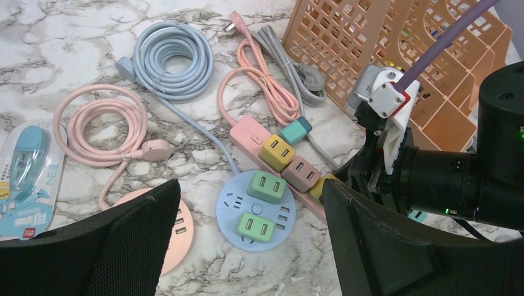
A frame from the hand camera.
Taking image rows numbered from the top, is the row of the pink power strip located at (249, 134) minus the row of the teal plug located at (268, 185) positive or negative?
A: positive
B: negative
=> B
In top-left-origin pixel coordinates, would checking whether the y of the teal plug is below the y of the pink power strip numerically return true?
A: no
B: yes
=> A
